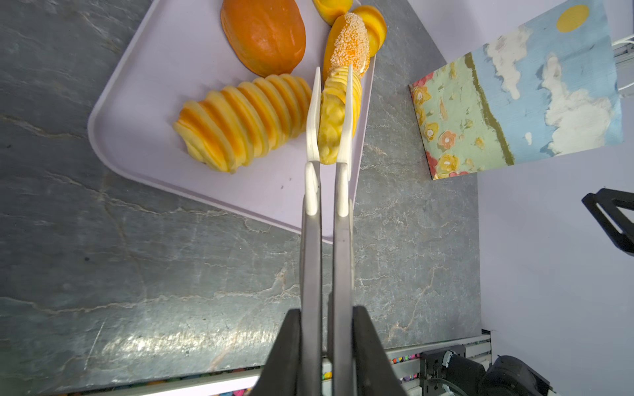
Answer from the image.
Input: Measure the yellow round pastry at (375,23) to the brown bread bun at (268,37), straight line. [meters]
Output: 0.205
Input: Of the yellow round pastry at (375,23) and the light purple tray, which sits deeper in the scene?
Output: yellow round pastry
